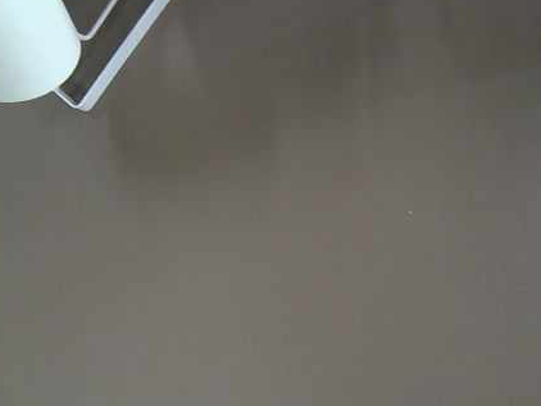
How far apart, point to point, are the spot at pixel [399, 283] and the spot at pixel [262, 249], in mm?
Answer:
85 mm
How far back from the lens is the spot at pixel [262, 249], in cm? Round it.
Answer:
36 cm
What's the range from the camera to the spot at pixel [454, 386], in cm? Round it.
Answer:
34 cm
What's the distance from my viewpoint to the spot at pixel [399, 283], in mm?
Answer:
351 mm
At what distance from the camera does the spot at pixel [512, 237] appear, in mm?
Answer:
343 mm
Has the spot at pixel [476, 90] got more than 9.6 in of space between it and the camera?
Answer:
Yes
